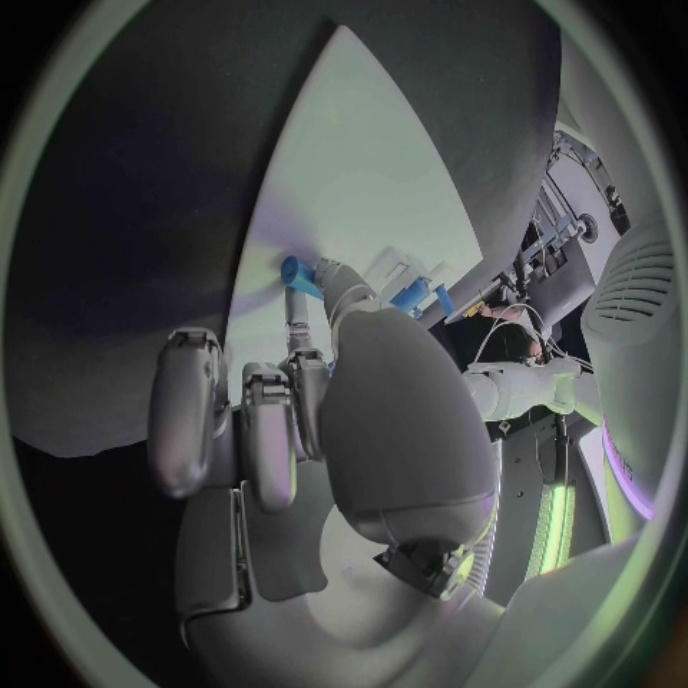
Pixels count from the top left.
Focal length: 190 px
**Question:** Which of these is closer to the viewer: pixel (235, 287) or pixel (357, 164)?
**Answer:** pixel (357, 164)

**Question:** Need depth of pixel (436, 285) from the camera. Round it.
**Answer:** 10 inches

**Question:** Estimate depth: pixel (496, 387). Round it.
**Answer:** 14 inches

**Question:** In this picture, how far from the camera is pixel (215, 268)? Round it.
**Answer:** 4 inches

**Question:** Pixel (281, 271) or pixel (307, 152): which one is farther away from the camera?
**Answer:** pixel (281, 271)

**Question:** I'd like to know the distance between pixel (496, 387) and pixel (235, 287). Round it.
**Answer:** 19 inches

